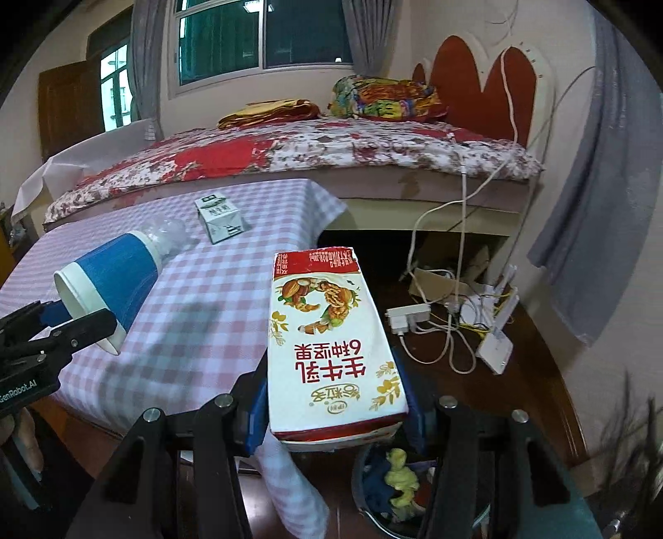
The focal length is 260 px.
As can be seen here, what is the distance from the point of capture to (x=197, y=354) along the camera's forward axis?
20.1cm

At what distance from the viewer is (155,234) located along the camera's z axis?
0.29 metres

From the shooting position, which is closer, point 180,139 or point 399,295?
point 399,295

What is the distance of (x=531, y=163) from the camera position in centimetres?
52.9

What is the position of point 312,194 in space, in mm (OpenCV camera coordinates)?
(-49, -202, 535)

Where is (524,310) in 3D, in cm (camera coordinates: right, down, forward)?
(68.1, 8.7, 72.4)

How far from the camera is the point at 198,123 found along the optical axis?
1639 millimetres

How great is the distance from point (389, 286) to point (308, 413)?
853 mm

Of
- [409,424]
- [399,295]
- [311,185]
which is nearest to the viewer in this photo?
[409,424]

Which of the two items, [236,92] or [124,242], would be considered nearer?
[124,242]

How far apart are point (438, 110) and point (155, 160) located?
1305 millimetres

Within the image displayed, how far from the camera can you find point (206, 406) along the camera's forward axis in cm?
7.2

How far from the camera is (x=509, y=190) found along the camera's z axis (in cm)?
60.3

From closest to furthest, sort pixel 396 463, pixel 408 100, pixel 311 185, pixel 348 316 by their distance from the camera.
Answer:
pixel 348 316 < pixel 396 463 < pixel 311 185 < pixel 408 100

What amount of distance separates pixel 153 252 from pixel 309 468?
0.54 m

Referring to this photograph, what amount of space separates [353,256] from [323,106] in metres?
2.14

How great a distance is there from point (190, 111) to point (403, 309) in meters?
2.30

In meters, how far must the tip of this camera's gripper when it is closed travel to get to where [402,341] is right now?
0.62

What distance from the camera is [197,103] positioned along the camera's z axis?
1524 millimetres

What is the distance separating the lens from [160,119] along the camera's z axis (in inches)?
60.06

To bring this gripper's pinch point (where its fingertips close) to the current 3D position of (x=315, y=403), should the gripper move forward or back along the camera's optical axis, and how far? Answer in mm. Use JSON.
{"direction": "back", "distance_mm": 44}

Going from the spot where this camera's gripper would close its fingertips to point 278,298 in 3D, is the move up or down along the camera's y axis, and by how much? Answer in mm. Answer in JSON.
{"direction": "up", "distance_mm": 30}

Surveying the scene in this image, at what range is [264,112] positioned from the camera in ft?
3.22

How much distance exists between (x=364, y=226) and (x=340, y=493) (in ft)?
2.24

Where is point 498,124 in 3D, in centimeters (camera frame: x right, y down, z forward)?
(60.9, -59.8, 65.3)

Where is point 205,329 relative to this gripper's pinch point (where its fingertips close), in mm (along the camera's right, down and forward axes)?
(-127, 6, 94)
